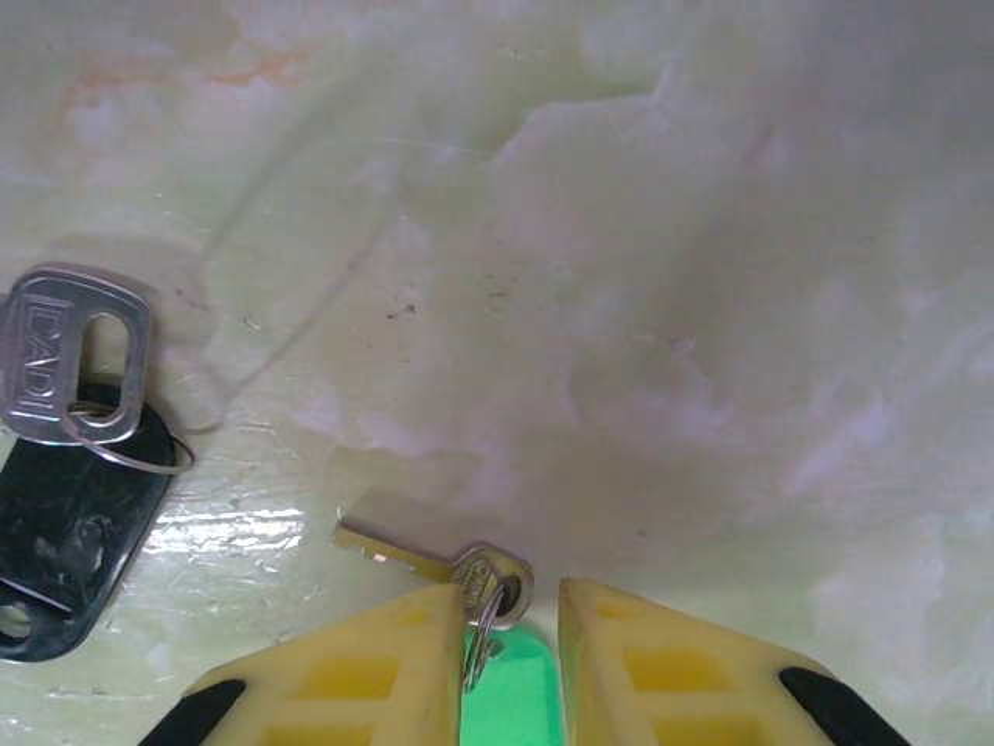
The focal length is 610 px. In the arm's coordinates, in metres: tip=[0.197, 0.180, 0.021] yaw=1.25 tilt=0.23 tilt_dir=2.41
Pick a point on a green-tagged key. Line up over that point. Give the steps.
Green-tagged key: pixel (432, 557)
Going straight down, the gripper lands at: (505, 568)
Error right in the image ≈ -0.013 m
Error up in the image ≈ 0.003 m
Image right, in the arm's axes = (cos(yaw), sin(yaw)) = (cos(1.25), sin(1.25)) = (0.315, 0.949)
Image up, in the arm's axes = (-sin(yaw), cos(yaw)) = (-0.949, 0.315)
Move = error right * image right + error up * image up = -0.013 * (0.315, 0.949) + 0.003 * (-0.949, 0.315) = (-0.007, -0.011) m
Target = tip + move = (0.197, 0.180) + (-0.007, -0.011) = (0.190, 0.169) m
Distance to move = sqrt((-0.007)^2 + (-0.011)^2) = 0.013 m
Lined up before the move (within 0.02 m)? 0.013 < 0.02, so yes
